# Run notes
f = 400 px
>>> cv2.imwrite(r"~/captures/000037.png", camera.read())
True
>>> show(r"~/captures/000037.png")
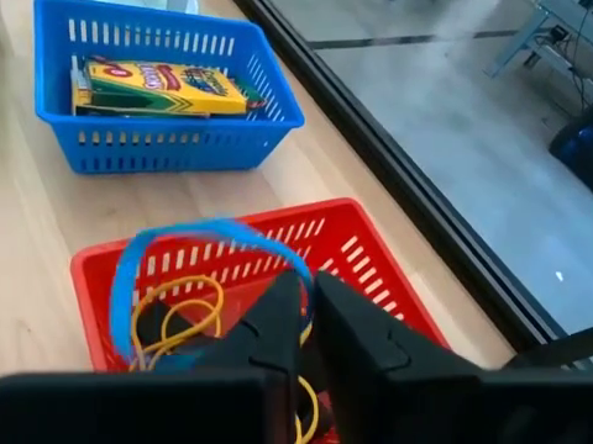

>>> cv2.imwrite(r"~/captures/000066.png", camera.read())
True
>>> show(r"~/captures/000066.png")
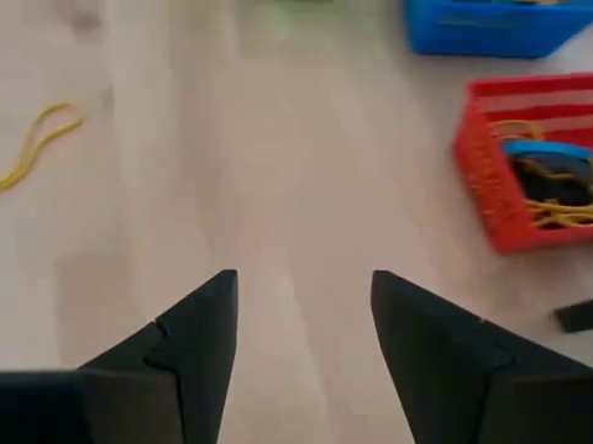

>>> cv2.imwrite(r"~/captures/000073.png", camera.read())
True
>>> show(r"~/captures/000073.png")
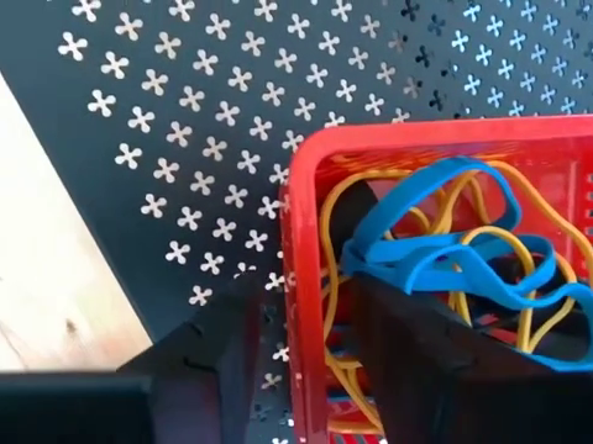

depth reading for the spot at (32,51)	0.1 metres
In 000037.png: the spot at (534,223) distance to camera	1.9 metres
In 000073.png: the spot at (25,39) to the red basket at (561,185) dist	0.2 metres
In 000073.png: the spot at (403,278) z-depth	0.1 metres
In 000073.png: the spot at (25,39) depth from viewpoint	0.1 metres
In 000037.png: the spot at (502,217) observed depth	1.8 metres
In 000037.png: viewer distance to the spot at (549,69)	3.0 metres
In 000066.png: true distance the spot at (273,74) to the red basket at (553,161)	0.2 metres
